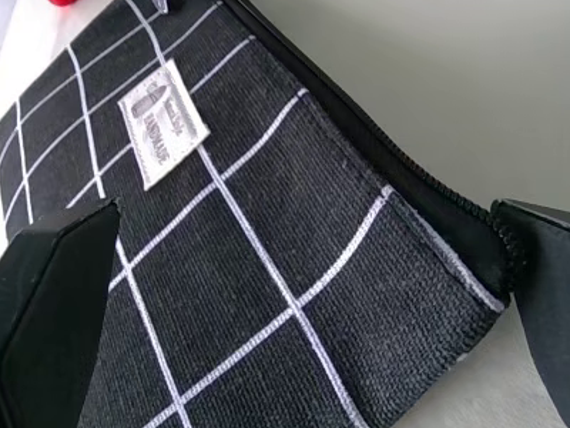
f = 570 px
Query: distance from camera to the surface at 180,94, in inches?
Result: Looks like 6.7 in.
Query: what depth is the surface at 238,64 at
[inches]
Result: The camera is 6.4 in from the surface at 238,64.
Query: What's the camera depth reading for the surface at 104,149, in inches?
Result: Its depth is about 7.1 in.
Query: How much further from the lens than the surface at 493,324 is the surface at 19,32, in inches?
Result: 8.7 in farther.
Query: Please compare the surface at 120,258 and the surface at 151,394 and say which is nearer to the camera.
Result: It looks like the surface at 151,394 is nearer.
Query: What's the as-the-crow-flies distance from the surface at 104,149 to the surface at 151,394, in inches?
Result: It's about 3.3 in.
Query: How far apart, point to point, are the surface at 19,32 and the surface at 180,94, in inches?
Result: Around 8.0 in, point to point.
